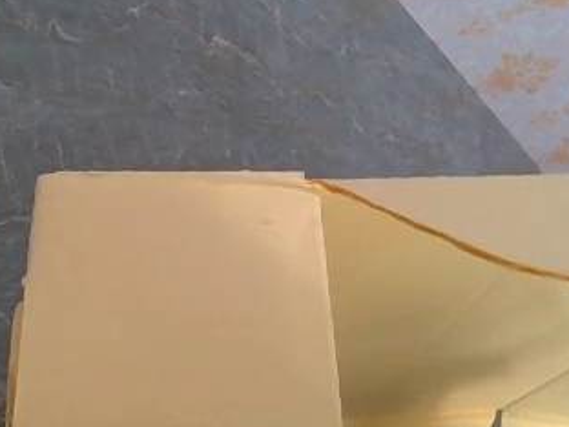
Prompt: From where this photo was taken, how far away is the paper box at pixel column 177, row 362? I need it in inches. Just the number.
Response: 3.3

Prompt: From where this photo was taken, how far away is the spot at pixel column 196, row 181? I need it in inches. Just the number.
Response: 3.8

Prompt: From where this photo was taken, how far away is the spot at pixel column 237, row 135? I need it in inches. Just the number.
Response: 13.0

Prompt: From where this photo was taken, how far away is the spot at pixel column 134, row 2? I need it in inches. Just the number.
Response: 11.4

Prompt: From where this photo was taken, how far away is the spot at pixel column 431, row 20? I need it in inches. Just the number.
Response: 21.8

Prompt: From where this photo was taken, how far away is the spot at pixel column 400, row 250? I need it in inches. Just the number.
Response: 4.9

